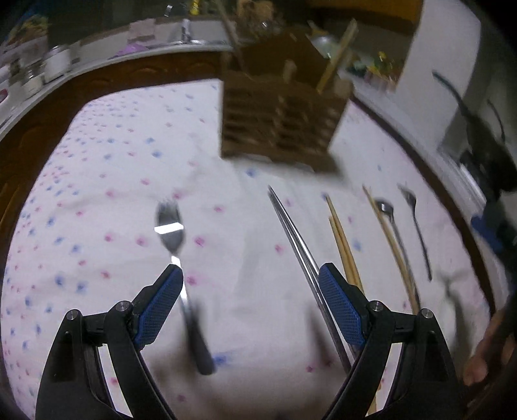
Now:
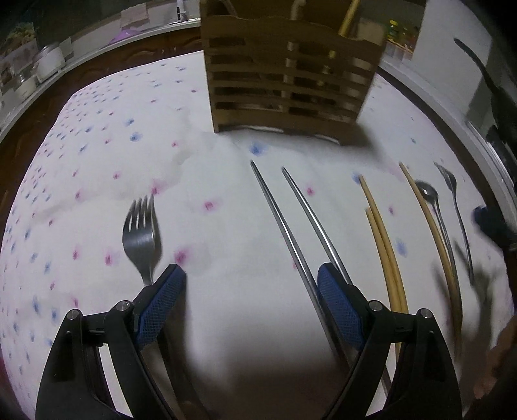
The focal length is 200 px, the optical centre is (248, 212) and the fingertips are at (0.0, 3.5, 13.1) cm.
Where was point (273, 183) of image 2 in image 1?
[263, 198]
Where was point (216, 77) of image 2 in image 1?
[226, 118]
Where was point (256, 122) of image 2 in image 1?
[251, 152]
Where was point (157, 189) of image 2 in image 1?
[178, 195]
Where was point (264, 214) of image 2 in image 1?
[257, 219]
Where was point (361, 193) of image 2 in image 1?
[326, 206]
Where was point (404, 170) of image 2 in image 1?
[366, 190]
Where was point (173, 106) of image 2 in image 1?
[186, 132]
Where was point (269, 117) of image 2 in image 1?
[262, 149]
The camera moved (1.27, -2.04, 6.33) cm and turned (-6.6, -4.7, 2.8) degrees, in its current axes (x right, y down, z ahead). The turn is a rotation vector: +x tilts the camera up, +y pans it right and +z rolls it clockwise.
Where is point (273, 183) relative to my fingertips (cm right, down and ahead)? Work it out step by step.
Match in image 1: (263, 198)
Lens distortion: small
Without the rotation = (263, 198) rotated by (6.6, 4.7, -2.8) degrees = (279, 173)
Shift in y = 173 − 183 = -10 px
Pixels from centre = 173 − 212 = -39 px
Depth = (focal length × move down − pixels from centre × move ahead) / shift = (200 × (-2.04) − (-39) × 6.33) / (-10) = (-408 − (-246.87)) / (-10) = -161.13 / (-10) = 16.1 cm
Right of the camera = (x − centre x) × depth / focal length = (273 − 248) × 16.1 / 200 = 2.0 cm
Down from the camera = (y − centre y) × depth / focal length = (183 − 212) × 16.1 / 200 = -2.3 cm
Offset = (right, down, depth) − fingertips = (2.0, -2.3, 16.1) − (0.0, 3.5, 13.1) = (2.0, -5.8, 3.0) cm
Would closing now pinch that exact spot? no
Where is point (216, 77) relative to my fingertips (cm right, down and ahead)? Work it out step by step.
Match in image 1: (226, 118)
Lens distortion: too large to triangulate
Estimated depth ≈ 13.6 cm
Right of the camera ≈ -2.7 cm
Down from the camera ≈ -11.1 cm
Offset = (right, down, depth) − fingertips = (-2.7, -11.1, 13.6) − (0.0, 3.5, 13.1) = (-2.7, -14.6, 0.5) cm
Would closing now pinch that exact spot? no
